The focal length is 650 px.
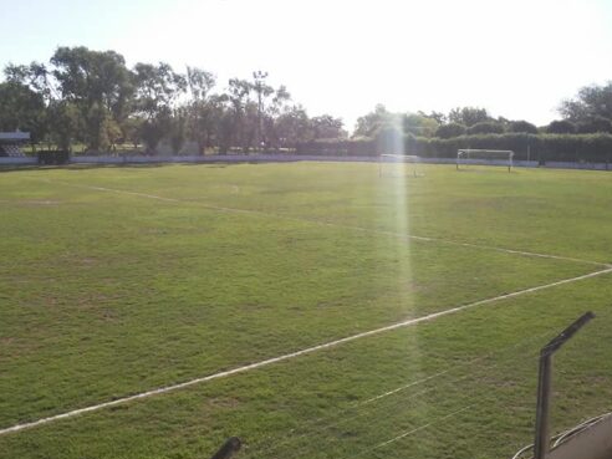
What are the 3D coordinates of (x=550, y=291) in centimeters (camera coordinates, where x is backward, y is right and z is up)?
(-1102, 410, -105)

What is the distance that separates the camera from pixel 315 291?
431 inches

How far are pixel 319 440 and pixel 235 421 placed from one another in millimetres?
799

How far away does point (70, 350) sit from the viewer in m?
7.79

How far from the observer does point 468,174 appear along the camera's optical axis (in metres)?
47.8

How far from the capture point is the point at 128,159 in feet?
245

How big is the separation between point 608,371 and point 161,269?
27.9 ft

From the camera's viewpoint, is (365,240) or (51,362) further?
(365,240)

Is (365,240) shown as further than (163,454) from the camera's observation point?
Yes

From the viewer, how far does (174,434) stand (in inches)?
216

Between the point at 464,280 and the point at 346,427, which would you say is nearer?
the point at 346,427

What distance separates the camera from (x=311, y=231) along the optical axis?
18.3 m

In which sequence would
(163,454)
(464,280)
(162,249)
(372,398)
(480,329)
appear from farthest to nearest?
(162,249)
(464,280)
(480,329)
(372,398)
(163,454)

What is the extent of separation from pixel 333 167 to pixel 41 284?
5299 centimetres

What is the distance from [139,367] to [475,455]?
380 centimetres

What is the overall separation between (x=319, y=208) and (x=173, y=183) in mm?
16871

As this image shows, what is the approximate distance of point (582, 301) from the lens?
10.3 metres

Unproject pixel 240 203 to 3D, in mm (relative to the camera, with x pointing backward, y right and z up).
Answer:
(-26697, -2707, 1075)

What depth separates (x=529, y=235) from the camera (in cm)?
1757

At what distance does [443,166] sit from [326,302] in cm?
5714

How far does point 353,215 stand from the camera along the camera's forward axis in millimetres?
22339

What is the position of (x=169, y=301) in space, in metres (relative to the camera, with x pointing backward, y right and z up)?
(-10.17, -2.17, -1.15)

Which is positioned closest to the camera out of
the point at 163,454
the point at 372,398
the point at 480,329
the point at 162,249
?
the point at 163,454
